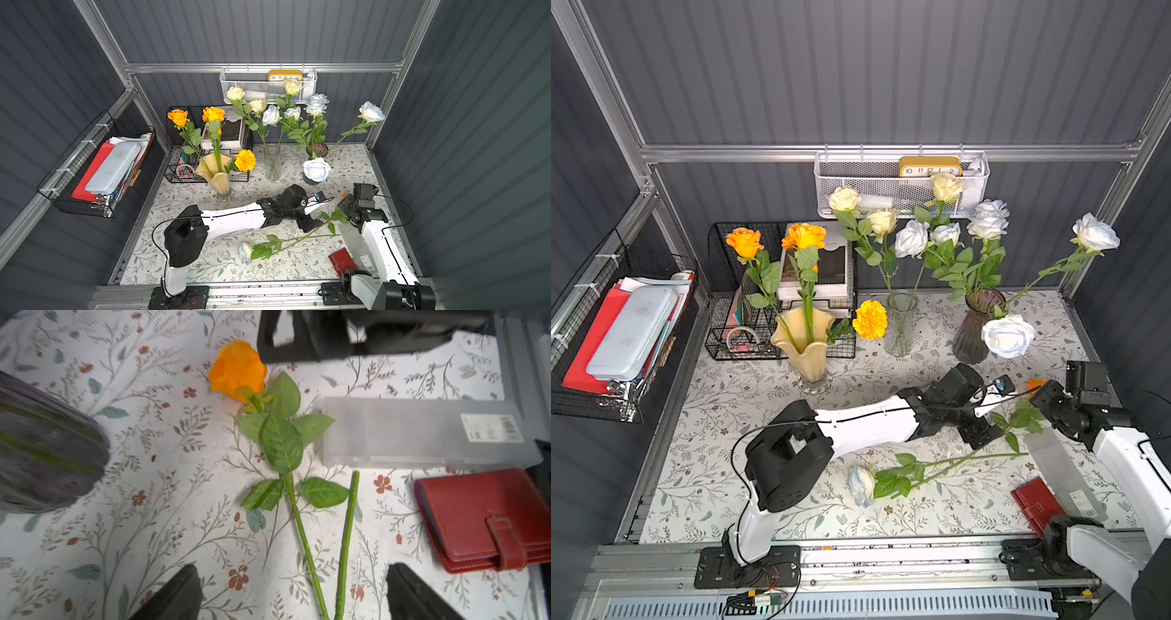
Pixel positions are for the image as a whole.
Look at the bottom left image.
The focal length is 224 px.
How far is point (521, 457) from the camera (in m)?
0.212
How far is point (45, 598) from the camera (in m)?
0.188
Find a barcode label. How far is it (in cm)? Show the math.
Position in the image: (492, 427)
Opposite edges: (464, 427), (518, 429)
Size in pixels = sqrt((518 - 464)^2 + (429 - 427)^2) = 54 px
True size: about 5.3 cm
Depth = focal length * true size / size in pixels = 224 * 5.3 / 54 = 22.0 cm
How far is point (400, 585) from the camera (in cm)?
8.4
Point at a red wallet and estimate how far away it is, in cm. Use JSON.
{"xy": [488, 518], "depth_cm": 19.1}
